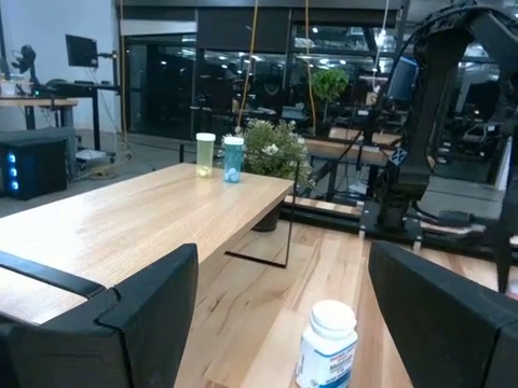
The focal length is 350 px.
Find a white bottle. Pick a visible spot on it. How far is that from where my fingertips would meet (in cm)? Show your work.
Where the fingertips would meet: pixel (283, 258), depth ≈ 11.0 cm
White bottle: pixel (330, 337), depth ≈ 31.3 cm
Forward = object depth - fingertip depth = 31.3 - 11.0 = 20.3 cm
Right of the fingertips ≈ 6.1 cm
Down from the fingertips ≈ 10.7 cm
Total distance = √(forward² + right² + down²) = √(20.3² + 6.1² + 10.7²) = 23.7 cm
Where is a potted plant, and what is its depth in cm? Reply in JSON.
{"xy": [330, 80], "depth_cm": 241.3}
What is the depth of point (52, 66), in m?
4.10
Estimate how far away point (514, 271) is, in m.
0.64
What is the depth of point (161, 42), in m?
4.29
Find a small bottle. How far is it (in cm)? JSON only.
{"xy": [232, 141], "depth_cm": 48.1}
